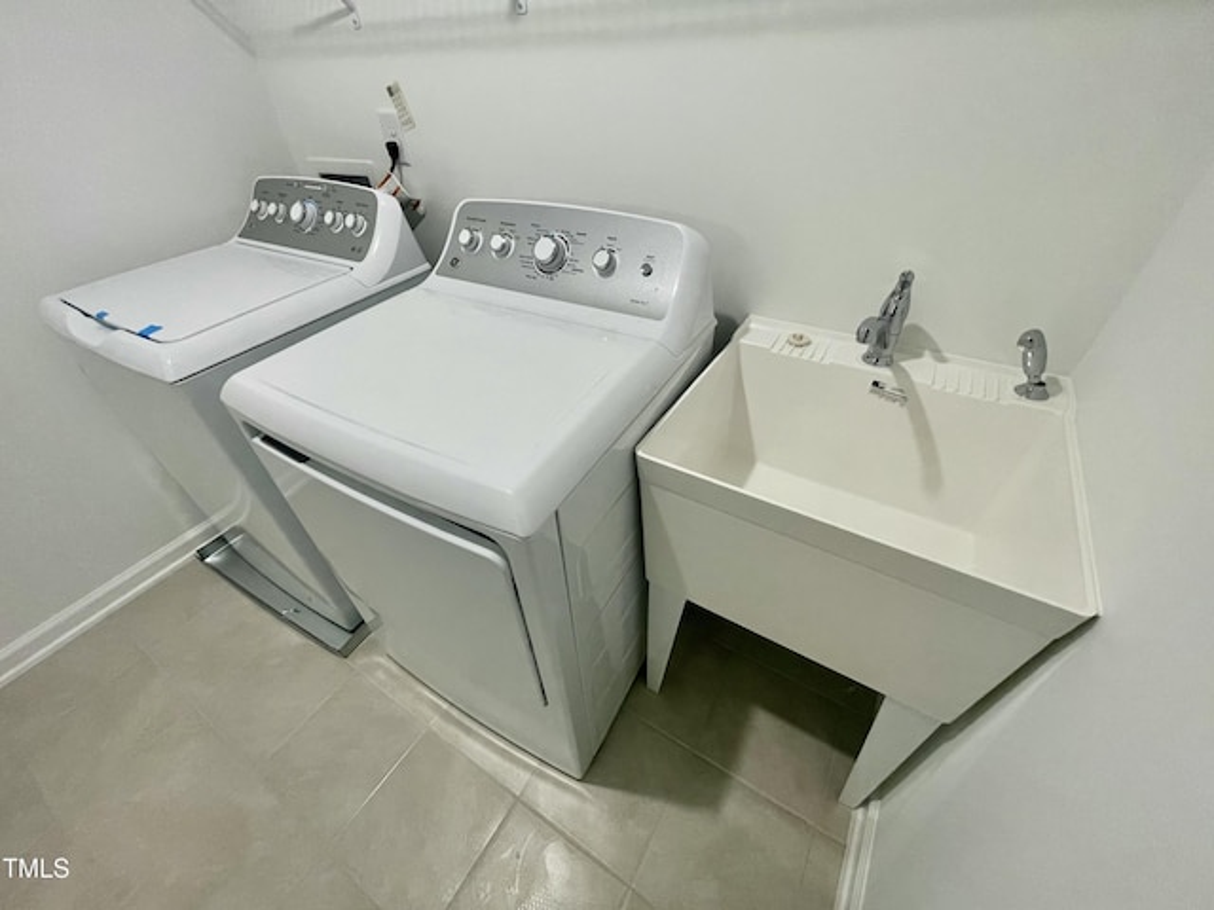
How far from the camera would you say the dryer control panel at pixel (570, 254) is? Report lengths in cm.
Depth: 133.2 centimetres.
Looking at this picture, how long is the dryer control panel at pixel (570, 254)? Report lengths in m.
close to 0.575 metres
